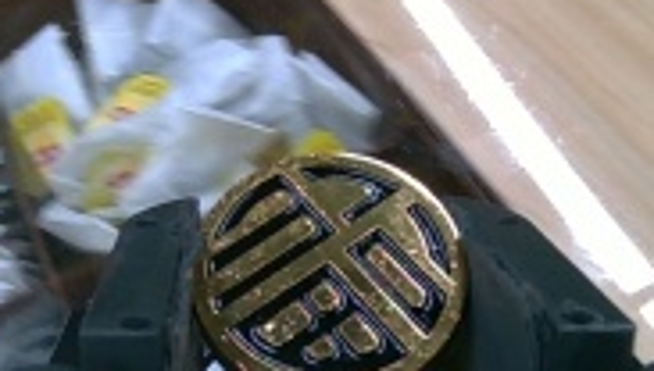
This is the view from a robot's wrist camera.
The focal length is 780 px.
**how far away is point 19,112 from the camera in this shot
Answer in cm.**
Point 19,112 is at a depth of 28.3 cm.

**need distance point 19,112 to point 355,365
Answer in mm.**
The estimated distance from point 355,365 to point 19,112 is 235 mm.

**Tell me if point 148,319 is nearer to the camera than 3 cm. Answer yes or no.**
No

